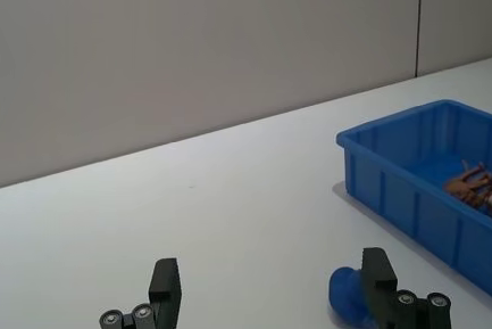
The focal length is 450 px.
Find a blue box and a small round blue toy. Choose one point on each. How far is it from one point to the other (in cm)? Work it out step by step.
Blue box: pixel (401, 155), depth ≈ 54.2 cm
Small round blue toy: pixel (347, 297), depth ≈ 34.2 cm
Difference across the image ≈ 14.4 cm
Depth difference = 54.2 - 34.2 = 20.0 cm
Straight-line distance = √(difference across the image² + depth difference²) = √(14.4² + 20.0²) = 24.6 cm
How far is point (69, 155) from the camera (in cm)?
62.1
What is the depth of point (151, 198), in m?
0.531
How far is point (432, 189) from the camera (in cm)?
38.3
